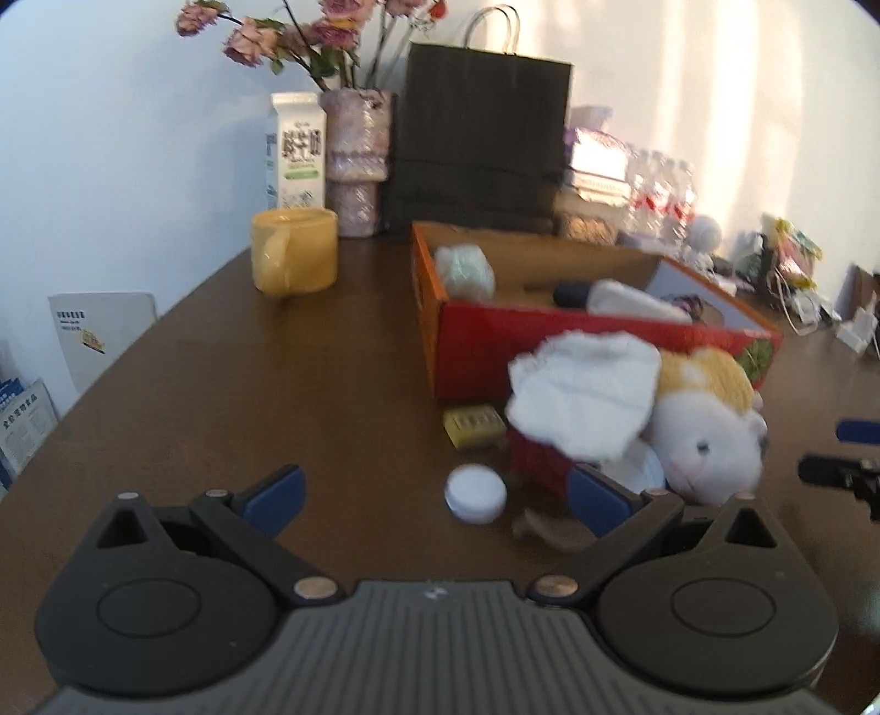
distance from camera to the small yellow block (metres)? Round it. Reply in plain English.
0.24 m.
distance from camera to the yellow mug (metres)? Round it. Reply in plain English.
0.38 m.
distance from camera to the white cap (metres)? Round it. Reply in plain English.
0.20 m.
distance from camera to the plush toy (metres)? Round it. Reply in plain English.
0.18 m.
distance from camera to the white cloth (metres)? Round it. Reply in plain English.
0.21 m.
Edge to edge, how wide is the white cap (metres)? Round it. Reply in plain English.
I'd put it at 0.03 m.
